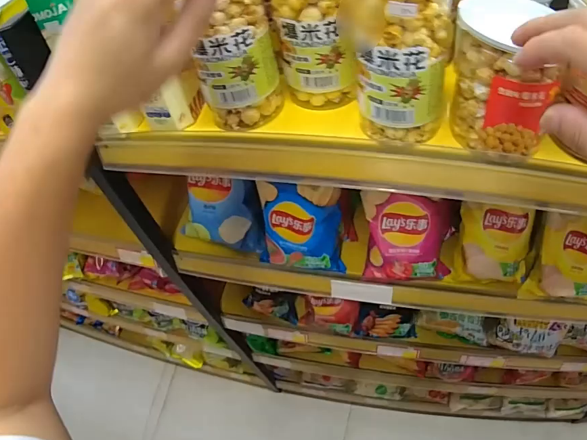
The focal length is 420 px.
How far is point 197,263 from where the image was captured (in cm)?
71.1

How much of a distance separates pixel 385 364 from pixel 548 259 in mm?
659

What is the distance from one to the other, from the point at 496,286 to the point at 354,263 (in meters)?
0.230

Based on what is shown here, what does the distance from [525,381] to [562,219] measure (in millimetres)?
662

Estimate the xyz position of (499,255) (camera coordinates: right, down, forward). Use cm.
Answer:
(28.6, 4.8, 53.1)

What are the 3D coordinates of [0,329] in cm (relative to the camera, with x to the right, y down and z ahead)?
(-18.1, 6.6, 20.4)

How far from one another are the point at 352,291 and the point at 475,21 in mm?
443

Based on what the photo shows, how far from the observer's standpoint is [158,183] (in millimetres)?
742

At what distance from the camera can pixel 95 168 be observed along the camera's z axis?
50.3 cm

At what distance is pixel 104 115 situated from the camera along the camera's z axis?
0.216 meters

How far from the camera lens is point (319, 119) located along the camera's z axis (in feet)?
1.414

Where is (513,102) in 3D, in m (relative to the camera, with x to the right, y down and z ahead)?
(0.180, -0.098, 0.300)

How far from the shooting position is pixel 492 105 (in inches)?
12.42

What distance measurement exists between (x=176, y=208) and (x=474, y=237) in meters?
0.559

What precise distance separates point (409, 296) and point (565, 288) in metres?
0.243

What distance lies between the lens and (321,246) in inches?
23.10

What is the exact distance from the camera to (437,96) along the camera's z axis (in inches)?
13.97

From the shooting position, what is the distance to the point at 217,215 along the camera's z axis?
2.081ft
